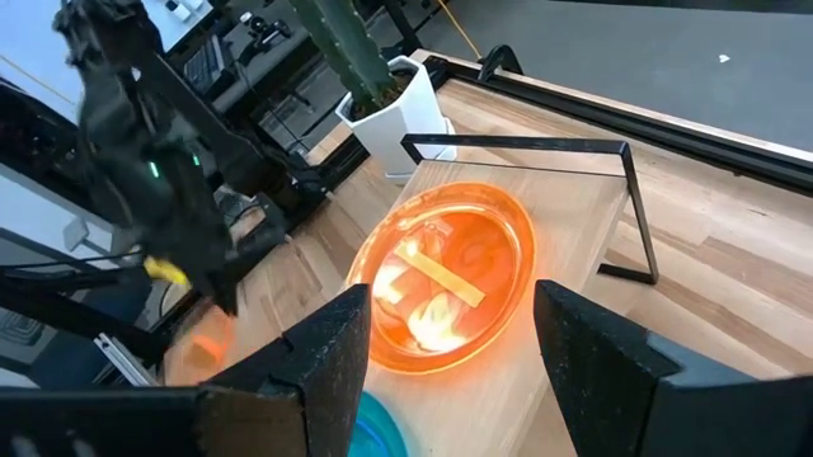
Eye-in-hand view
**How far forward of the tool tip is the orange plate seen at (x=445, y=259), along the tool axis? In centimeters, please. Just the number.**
19.9

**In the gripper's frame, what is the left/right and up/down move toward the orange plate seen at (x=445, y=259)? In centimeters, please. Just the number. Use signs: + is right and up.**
1.3, -8.0

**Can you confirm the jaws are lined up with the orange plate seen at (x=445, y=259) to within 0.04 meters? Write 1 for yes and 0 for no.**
0

